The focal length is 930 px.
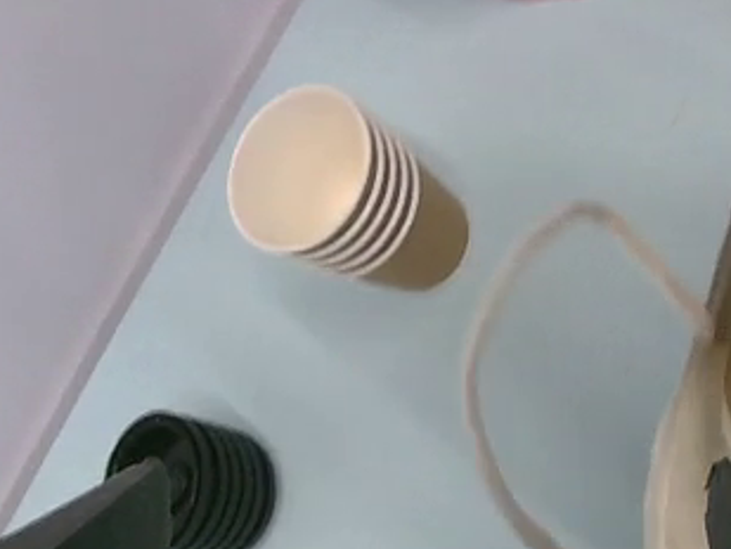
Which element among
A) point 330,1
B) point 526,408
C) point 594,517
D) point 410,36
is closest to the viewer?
point 594,517

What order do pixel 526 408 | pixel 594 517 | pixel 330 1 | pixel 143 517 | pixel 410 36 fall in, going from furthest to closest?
pixel 330 1 > pixel 410 36 > pixel 526 408 > pixel 594 517 > pixel 143 517

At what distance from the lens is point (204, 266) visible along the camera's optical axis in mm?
694

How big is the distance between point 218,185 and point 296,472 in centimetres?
23.0

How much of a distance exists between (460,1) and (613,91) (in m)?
0.14

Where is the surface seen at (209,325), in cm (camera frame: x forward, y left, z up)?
(67.6, 11.1, -3.8)

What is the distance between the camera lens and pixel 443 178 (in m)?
0.59

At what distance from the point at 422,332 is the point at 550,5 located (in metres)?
0.22

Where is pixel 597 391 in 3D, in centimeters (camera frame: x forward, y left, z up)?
(49.9, -12.8, -6.5)

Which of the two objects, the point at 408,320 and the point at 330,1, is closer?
the point at 408,320

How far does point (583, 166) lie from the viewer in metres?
0.54

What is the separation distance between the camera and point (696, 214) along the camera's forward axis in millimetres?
493

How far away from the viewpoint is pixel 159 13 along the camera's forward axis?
2.200 ft

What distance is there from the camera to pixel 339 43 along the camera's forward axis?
26.57 inches

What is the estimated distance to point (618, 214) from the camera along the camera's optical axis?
0.52 meters

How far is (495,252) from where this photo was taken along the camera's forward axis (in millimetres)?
559

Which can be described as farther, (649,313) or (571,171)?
(571,171)

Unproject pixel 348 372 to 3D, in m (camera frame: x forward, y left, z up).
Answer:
(0.596, 0.010, -0.064)

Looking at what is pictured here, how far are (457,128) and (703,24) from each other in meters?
0.16

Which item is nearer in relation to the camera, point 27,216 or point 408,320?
point 408,320

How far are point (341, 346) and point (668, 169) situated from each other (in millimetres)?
232

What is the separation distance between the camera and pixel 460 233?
0.56m

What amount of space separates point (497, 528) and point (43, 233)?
1.282 ft
